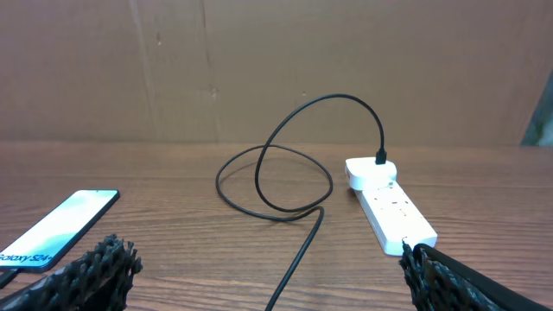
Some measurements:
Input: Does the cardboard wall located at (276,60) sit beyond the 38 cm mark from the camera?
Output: yes
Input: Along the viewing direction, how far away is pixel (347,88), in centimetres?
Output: Maybe 57.5 cm.
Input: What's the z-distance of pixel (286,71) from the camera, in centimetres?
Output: Maybe 57.1 cm.
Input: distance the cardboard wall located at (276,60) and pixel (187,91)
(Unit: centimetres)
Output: I'd say 20.4 cm.
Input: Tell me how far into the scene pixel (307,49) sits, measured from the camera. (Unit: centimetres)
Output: It's about 54.9 cm away.
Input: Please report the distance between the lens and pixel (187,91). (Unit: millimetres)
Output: 607 mm or so.
